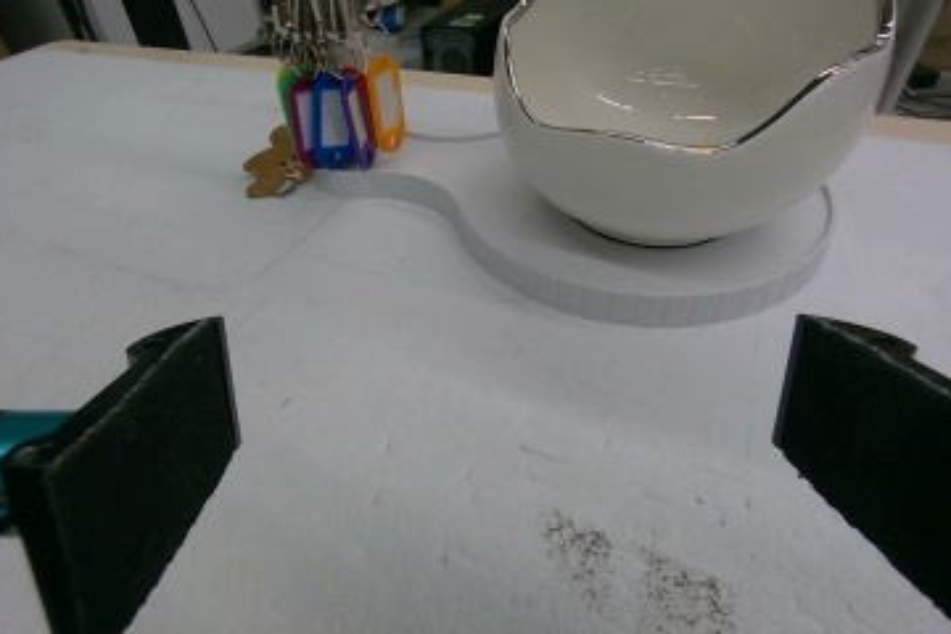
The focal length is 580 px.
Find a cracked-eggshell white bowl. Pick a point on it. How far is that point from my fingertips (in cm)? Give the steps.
Where the fingertips would meet: pixel (489, 349), depth ≈ 11.2 cm
Cracked-eggshell white bowl: pixel (688, 106), depth ≈ 25.6 cm
Ahead = object depth - fingertip depth = 25.6 - 11.2 = 14.4 cm
Right of the fingertips ≈ 10.1 cm
Down from the fingertips ≈ -10.0 cm
Distance = √(ahead² + right² + down²) = √(14.4² + 10.1² + (-10.0)²) = 20.2 cm
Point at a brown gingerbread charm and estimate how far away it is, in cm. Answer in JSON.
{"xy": [278, 170], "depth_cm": 31.8}
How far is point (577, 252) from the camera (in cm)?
23.5
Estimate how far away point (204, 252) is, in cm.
27.8
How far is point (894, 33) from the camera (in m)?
0.180
